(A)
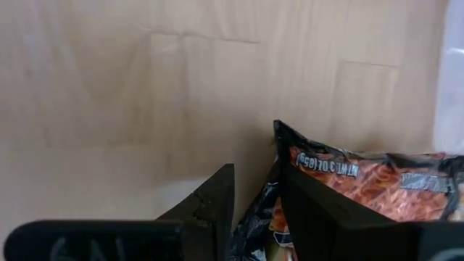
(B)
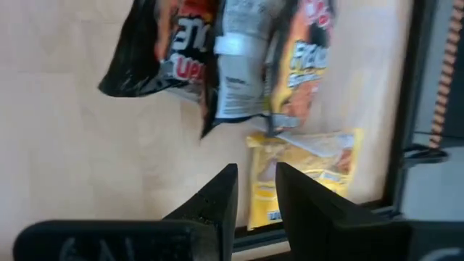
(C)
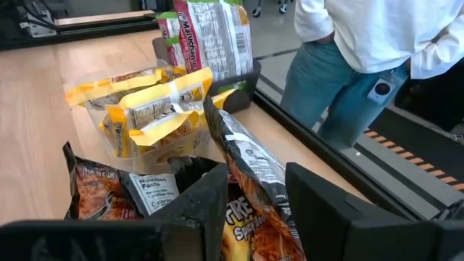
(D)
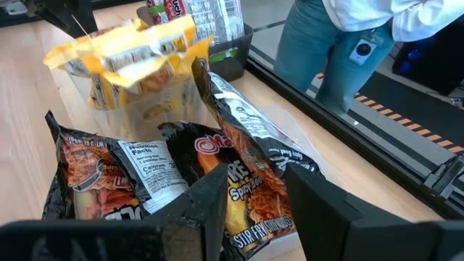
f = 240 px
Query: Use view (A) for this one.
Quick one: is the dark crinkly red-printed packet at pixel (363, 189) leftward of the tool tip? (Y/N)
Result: N
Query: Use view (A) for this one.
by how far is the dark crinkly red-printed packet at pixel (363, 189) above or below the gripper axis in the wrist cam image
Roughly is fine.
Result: Go 1 cm down.
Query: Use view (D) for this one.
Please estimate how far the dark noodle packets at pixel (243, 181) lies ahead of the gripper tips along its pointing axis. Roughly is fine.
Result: That'd be 7 cm.
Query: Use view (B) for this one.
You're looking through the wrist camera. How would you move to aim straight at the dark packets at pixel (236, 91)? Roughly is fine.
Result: Shift it 1 cm to the left and 3 cm up.
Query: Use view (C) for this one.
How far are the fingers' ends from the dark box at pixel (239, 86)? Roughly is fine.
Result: approx 29 cm
